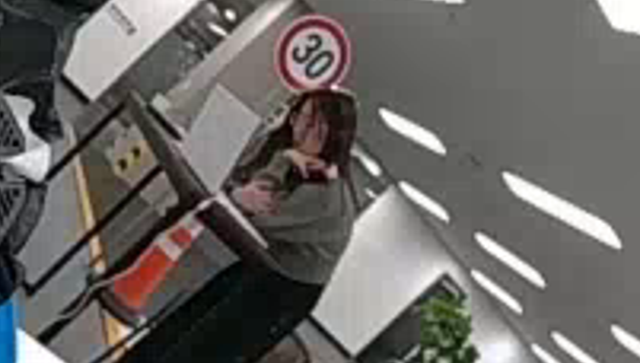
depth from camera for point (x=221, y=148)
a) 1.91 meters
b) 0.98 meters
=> a) 1.91 meters
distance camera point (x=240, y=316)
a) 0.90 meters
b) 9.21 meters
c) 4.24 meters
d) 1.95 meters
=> d) 1.95 meters
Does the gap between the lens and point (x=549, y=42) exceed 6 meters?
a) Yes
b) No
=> b) No
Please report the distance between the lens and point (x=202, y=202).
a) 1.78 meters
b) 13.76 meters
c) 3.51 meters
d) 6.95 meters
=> a) 1.78 meters
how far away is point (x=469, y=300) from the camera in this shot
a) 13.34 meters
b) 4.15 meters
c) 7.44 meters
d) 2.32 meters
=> c) 7.44 meters
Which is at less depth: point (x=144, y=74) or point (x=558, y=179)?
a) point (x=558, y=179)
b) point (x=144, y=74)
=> a) point (x=558, y=179)
